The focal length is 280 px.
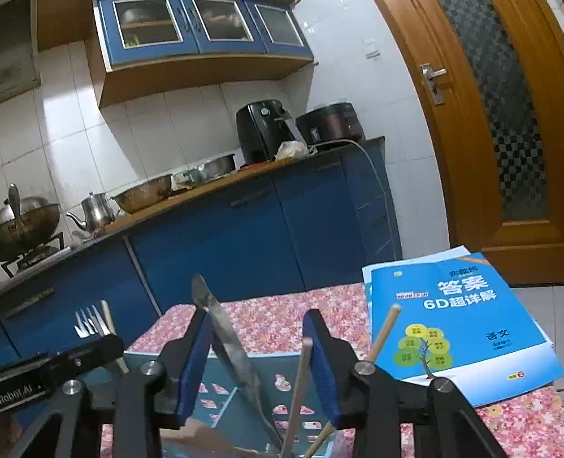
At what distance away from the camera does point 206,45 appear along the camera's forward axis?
2.986 ft

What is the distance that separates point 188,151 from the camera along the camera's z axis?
3.905ft

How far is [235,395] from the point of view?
0.15m

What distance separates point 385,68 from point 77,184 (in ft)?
4.87

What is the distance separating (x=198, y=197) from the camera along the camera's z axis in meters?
0.67

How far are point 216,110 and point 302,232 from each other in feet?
2.69

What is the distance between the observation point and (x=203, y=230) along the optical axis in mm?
693

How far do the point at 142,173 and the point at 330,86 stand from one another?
1089mm

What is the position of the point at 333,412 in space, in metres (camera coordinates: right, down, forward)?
(0.016, 0.051, 0.064)

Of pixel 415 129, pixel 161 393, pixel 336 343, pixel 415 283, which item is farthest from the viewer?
pixel 415 129

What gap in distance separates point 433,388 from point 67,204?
117.3 cm

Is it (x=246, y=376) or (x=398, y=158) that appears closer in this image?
(x=246, y=376)

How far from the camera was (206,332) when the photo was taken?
0.10m

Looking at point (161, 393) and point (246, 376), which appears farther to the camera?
point (246, 376)

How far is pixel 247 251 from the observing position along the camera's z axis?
78.3 centimetres

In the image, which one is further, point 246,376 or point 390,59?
point 390,59

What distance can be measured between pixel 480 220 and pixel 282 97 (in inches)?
51.18

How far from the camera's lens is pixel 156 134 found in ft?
3.56

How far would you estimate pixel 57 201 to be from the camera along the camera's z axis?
80.2cm

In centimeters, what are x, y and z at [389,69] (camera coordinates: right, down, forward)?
(54.4, -78.9, 111.8)

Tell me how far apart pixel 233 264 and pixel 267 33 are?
114.8 cm

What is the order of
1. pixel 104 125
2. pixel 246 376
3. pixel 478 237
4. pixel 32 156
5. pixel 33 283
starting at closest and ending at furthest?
1. pixel 246 376
2. pixel 33 283
3. pixel 32 156
4. pixel 104 125
5. pixel 478 237

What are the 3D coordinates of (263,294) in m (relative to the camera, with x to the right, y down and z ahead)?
(-0.054, 0.198, 0.821)
